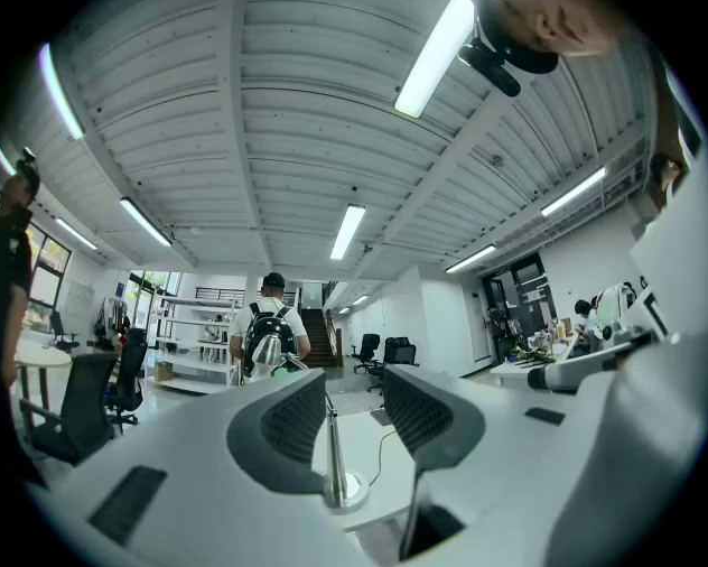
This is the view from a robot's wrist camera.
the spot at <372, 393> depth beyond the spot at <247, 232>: 0.8 metres
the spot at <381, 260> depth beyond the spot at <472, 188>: 2.0 metres
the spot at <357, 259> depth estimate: 3.8 metres
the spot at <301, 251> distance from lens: 3.4 metres
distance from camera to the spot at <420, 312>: 3.7 metres
